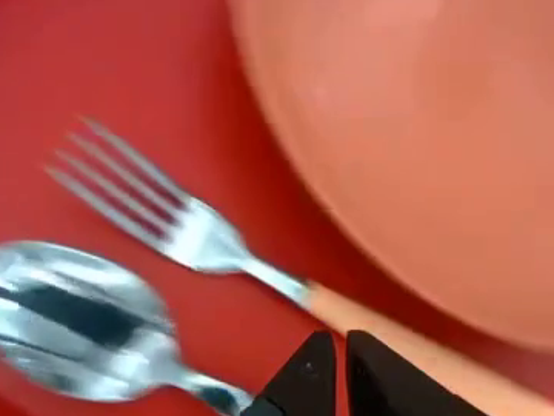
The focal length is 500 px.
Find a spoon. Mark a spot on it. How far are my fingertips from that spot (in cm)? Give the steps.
Where the fingertips would meet: pixel (339, 357), depth ≈ 11.0 cm
Spoon: pixel (82, 322), depth ≈ 16.2 cm
Ahead = object depth − fingertip depth = 16.2 − 11.0 = 5.2 cm
Right of the fingertips ≈ -7.9 cm
Down from the fingertips ≈ -0.2 cm
Straight-line distance = √(ahead² + right² + down²) = √(5.2² + (-7.9)² + (-0.2)²) = 9.5 cm
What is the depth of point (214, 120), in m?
0.200
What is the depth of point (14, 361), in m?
0.156
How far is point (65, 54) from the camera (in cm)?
18.7
